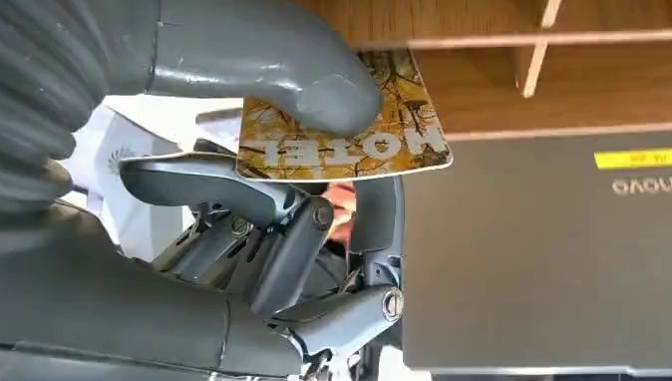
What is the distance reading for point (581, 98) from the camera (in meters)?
0.151

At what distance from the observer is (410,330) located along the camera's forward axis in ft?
0.872

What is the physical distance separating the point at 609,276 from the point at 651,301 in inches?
1.04

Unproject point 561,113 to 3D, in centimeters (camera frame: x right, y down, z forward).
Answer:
(8.1, -2.8, 15.1)

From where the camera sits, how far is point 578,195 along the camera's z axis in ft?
0.945

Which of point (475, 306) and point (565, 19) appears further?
point (475, 306)

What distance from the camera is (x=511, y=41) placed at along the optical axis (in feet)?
0.419

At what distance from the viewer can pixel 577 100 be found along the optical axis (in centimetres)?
15.1

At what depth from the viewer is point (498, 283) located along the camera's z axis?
27.0 centimetres

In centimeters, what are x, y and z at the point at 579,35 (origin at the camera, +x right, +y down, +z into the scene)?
(7.3, -4.6, 12.5)

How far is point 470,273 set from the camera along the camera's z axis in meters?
0.277

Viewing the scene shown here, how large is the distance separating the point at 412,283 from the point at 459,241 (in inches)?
1.72

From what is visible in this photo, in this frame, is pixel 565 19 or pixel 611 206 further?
pixel 611 206

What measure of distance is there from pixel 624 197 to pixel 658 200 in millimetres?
21

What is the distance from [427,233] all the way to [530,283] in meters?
0.075

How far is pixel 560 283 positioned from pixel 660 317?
5.8cm

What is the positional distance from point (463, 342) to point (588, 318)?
0.078m

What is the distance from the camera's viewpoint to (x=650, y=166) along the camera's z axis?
11.36 inches

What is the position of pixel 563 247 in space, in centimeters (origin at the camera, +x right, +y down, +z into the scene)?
(15.0, 3.8, 27.2)

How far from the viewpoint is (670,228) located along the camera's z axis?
10.43 inches
